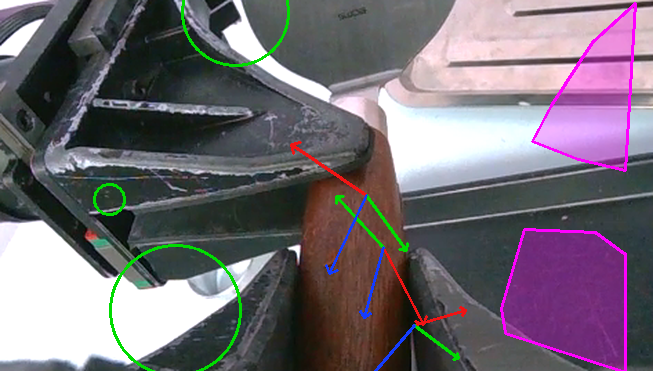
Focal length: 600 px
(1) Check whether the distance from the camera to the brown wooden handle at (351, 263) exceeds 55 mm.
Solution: Yes
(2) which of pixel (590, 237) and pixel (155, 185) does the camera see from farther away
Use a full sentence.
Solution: Of pixel (590, 237) and pixel (155, 185), the camera is farther from pixel (590, 237).
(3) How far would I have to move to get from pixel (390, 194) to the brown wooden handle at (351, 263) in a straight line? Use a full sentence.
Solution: The 3D distance between pixel (390, 194) and the brown wooden handle at (351, 263) comes to 24 mm.
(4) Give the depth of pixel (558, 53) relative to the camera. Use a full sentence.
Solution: In camera coordinates, pixel (558, 53) has a depth of 415 mm.
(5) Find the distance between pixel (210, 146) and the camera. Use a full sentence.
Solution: The estimated depth of pixel (210, 146) from the camera is 160 mm.
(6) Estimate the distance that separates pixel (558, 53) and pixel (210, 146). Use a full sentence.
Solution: Between pixel (558, 53) and pixel (210, 146), the distance is 331 mm.
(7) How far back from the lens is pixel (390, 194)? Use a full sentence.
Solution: The camera is separated from pixel (390, 194) by 142 mm.
